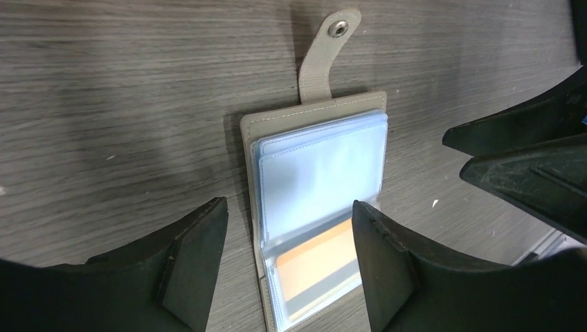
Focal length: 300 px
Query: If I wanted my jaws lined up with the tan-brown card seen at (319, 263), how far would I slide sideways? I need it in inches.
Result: My estimate is 0.8 in right.
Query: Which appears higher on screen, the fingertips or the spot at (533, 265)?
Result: The fingertips are higher in the image.
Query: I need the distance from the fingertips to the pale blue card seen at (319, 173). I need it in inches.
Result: 1.4 in from the fingertips.
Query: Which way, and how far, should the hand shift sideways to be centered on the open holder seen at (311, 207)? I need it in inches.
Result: Probably 0.6 in right.
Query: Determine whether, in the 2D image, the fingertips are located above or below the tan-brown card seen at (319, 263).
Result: In the 2D image, the fingertips are above the tan-brown card seen at (319, 263).
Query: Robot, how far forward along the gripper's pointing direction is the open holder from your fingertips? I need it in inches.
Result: That'd be 0.6 in.
